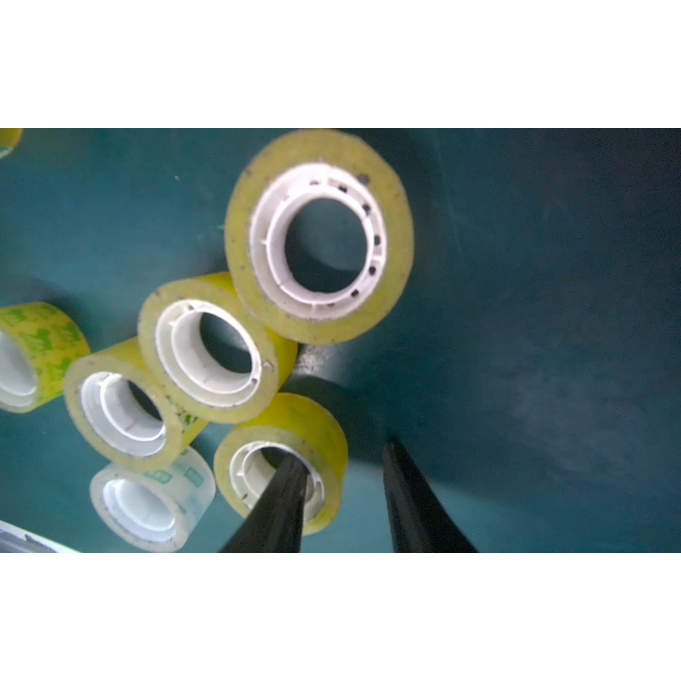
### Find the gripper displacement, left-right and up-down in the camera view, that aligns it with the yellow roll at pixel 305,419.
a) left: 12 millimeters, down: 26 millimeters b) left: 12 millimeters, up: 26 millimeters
b)

